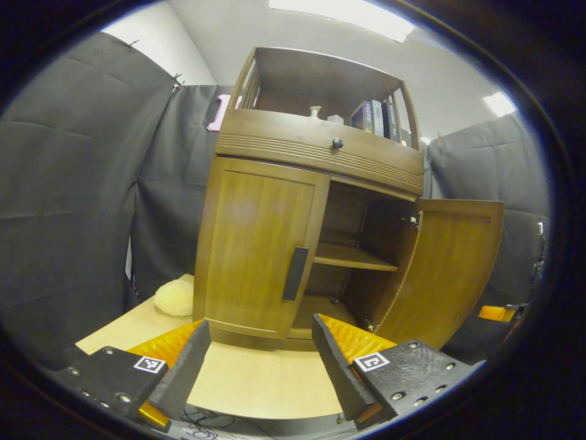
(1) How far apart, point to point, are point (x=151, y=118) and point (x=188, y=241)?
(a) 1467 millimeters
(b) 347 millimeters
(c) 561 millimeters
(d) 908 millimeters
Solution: d
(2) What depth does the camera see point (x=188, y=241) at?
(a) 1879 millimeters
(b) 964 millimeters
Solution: b
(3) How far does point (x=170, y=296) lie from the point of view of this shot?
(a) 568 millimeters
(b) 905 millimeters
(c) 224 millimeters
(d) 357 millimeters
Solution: a
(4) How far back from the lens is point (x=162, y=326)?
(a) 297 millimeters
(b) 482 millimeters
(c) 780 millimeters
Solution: b
